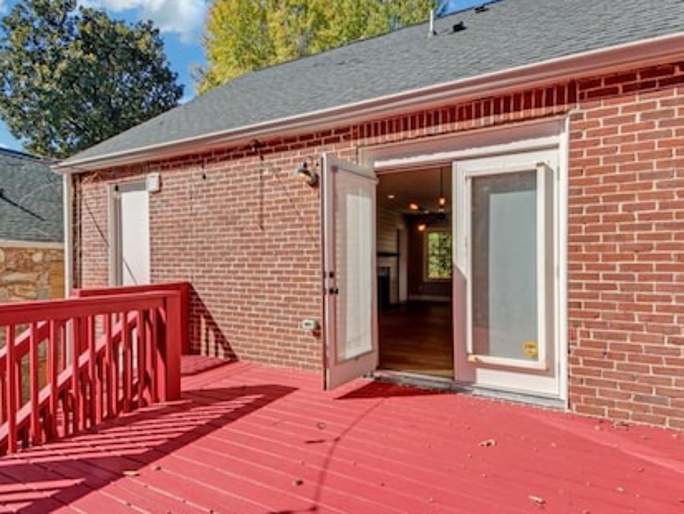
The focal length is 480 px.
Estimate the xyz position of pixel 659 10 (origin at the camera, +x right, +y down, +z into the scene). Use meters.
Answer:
(2.61, -2.01, 4.04)

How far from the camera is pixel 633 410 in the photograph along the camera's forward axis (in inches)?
138

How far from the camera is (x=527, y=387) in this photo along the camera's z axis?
4.09m

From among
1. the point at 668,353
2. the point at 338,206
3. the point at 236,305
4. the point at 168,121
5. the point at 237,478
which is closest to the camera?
the point at 237,478

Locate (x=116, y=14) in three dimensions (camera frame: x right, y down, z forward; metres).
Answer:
(-8.78, -9.43, 19.08)

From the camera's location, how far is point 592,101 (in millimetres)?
3672

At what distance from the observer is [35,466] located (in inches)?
111

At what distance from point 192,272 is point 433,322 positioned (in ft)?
15.4

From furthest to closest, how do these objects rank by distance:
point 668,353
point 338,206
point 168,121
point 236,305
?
point 168,121, point 236,305, point 338,206, point 668,353

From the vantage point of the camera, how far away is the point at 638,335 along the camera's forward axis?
3.51 m

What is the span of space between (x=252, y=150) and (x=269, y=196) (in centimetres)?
62

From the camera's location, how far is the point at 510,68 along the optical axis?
383 centimetres

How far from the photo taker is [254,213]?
18.4 ft

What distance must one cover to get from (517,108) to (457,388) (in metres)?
2.47

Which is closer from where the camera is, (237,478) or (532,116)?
(237,478)

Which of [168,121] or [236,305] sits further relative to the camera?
[168,121]

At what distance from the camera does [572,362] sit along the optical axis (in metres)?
3.76

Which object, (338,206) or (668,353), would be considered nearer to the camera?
(668,353)

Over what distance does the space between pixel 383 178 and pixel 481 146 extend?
3908mm

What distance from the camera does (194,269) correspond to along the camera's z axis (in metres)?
6.18

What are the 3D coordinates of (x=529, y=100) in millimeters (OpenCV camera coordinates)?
(1502, -1252, 3924)

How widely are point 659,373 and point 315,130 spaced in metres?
3.76

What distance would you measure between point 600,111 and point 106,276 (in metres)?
6.78
